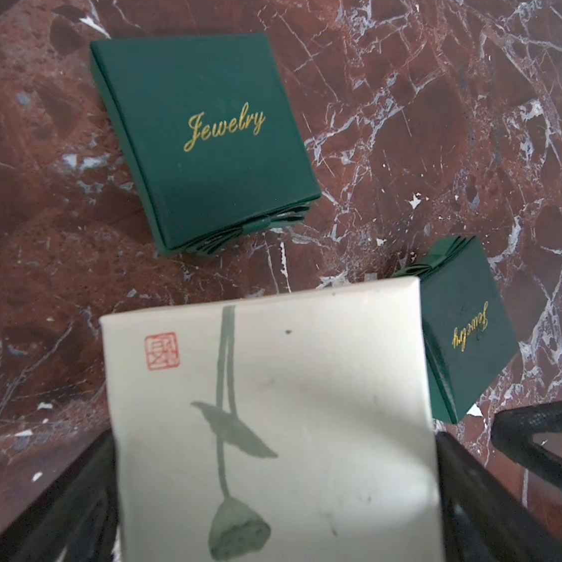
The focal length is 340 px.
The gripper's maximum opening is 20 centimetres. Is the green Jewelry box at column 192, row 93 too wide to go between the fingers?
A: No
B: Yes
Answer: A
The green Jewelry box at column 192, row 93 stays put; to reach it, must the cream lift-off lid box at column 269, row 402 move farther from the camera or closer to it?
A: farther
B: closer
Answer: A
